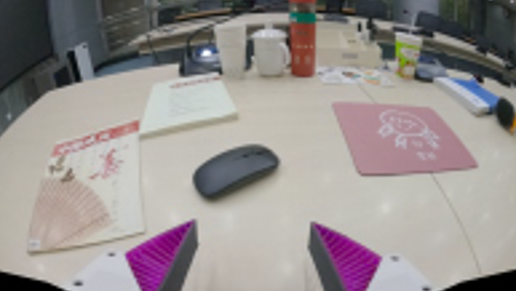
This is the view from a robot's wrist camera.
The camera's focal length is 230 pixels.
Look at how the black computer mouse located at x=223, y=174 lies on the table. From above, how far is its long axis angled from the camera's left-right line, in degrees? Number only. 29
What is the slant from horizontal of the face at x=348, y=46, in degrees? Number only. 24
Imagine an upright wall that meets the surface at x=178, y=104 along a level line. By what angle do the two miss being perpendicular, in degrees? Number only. 2
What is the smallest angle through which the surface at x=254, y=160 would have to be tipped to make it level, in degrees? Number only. 12
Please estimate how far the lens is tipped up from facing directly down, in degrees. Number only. 53
